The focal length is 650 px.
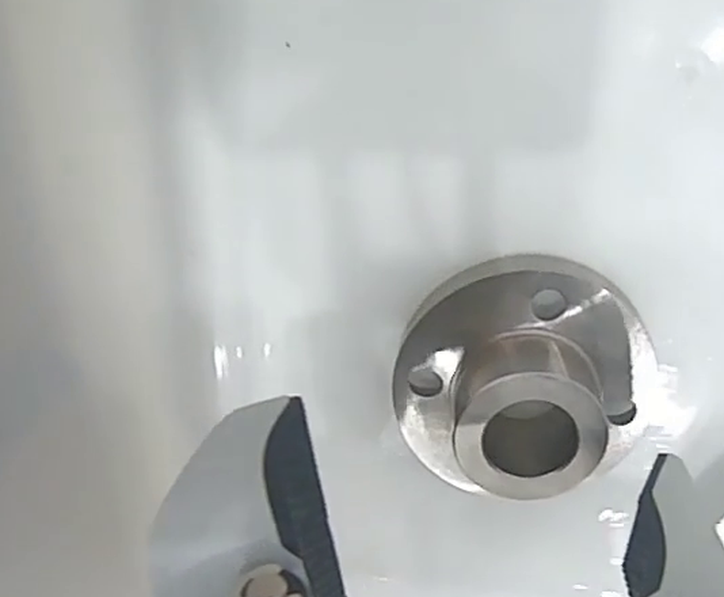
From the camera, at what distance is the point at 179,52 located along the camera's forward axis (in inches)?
5.00

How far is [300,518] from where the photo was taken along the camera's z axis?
103 millimetres

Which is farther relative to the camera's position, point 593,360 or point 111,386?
point 111,386

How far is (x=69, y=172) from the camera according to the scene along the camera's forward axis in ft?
0.454

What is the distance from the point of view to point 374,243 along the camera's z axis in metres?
0.135

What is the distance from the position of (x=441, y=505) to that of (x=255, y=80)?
0.326ft

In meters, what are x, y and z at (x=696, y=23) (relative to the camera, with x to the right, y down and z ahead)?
(0.055, -0.046, 0.112)

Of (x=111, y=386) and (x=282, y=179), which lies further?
(x=111, y=386)

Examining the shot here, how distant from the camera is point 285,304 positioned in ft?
0.467

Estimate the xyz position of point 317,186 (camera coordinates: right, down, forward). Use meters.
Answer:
(-0.008, -0.020, 0.132)

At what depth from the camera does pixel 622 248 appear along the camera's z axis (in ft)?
0.418

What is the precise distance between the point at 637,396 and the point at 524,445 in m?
0.028

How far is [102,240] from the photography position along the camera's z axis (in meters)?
0.142

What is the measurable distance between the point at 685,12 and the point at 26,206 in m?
0.123

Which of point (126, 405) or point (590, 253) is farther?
point (126, 405)

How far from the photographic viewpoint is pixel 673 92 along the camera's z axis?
0.116 m

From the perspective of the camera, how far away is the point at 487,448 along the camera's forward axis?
122 mm

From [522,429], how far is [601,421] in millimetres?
16

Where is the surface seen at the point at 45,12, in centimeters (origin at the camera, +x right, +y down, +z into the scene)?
(-5.2, -4.6, 12.8)

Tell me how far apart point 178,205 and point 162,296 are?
20 mm

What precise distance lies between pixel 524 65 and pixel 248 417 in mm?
76
